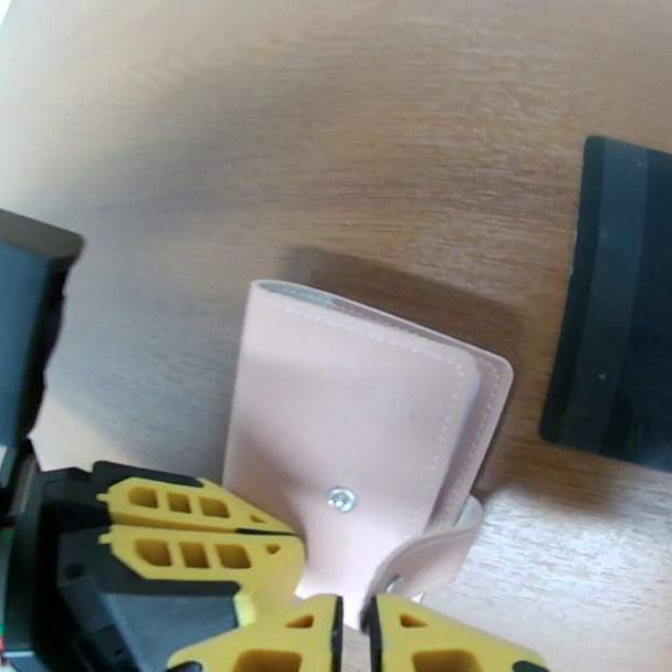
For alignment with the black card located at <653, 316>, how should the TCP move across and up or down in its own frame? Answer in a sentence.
Go 7.1cm right and 5.0cm up.
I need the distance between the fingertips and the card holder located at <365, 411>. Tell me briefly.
About 4.8cm.
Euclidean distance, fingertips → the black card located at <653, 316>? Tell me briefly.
Close to 9.5cm.
